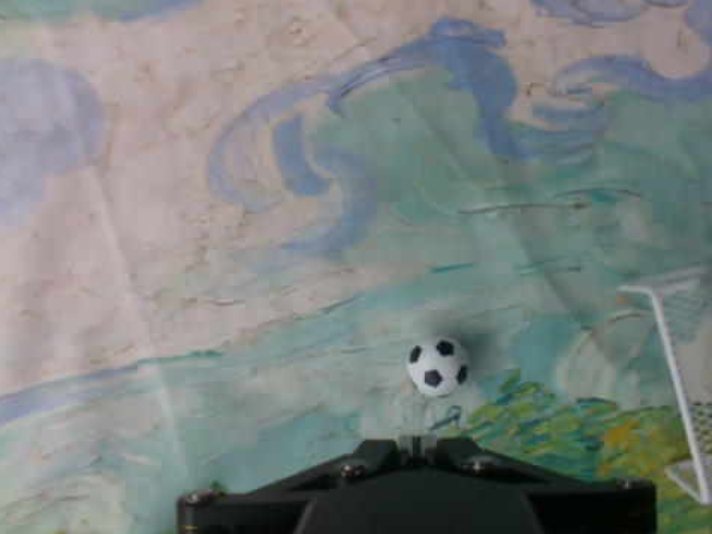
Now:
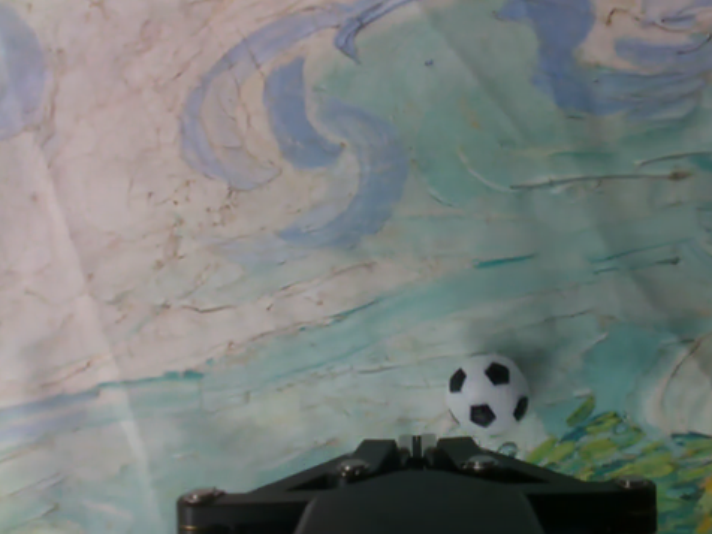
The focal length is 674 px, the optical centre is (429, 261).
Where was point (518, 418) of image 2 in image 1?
[460, 381]
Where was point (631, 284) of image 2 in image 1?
[547, 285]
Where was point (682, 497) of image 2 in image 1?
[586, 448]
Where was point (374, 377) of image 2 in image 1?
[353, 355]
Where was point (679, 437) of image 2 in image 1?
[583, 401]
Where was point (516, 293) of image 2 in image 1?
[461, 292]
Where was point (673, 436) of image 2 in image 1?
[579, 400]
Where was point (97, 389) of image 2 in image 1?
[137, 365]
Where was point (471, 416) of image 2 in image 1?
[425, 379]
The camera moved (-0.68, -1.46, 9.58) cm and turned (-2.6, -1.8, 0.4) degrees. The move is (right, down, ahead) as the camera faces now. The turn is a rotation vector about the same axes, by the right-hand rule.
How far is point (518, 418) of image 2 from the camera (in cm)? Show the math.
Match in image 1: (460, 381)
Lens distortion: small
With the camera's turn undone = (460, 381) rotated by (2.6, 1.8, -0.4) degrees = (482, 350)
Disparity in y = 350 - 418 = -68 px
Pixels from centre = 350 - 261 = 89 px
Depth = (focal length × move down - pixels from centre × move ahead) / disparity = (674 × (-1.46) - 89 × 9.58) / (-68) = (-984.04 - 852.62) / (-68) = -1836.66 / (-68) = 27.0 cm
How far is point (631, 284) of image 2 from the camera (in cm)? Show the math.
Match in image 1: (547, 285)
Lens distortion: small
With the camera's turn undone = (547, 285) rotated by (2.6, 1.8, -0.4) degrees = (569, 254)
Disparity in x = 569 - 631 = -62 px
Pixels from centre = 569 - 429 = 140 px
Depth = (focal length × move right - pixels from centre × move ahead) / disparity = (674 × (-0.68) - 140 × 9.58) / (-62) = (-458.32 - 1341.2) / (-62) = -1799.52 / (-62) = 29.0 cm
